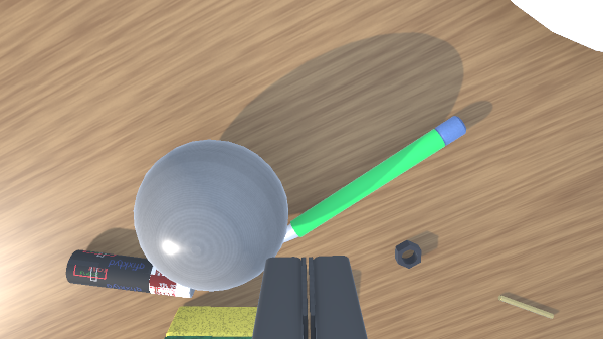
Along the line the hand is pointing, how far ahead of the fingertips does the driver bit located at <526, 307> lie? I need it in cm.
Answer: 6.7 cm.
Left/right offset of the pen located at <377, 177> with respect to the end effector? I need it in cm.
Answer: Roughly 3.7 cm right for the pen located at <377, 177>.
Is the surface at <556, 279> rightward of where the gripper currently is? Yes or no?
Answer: yes
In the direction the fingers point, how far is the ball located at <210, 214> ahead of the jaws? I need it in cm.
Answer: Approximately 3.5 cm.
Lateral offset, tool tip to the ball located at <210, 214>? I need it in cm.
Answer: That's 3.5 cm left.
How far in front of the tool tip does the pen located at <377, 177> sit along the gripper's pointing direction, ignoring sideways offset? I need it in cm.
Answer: Close to 8.5 cm.
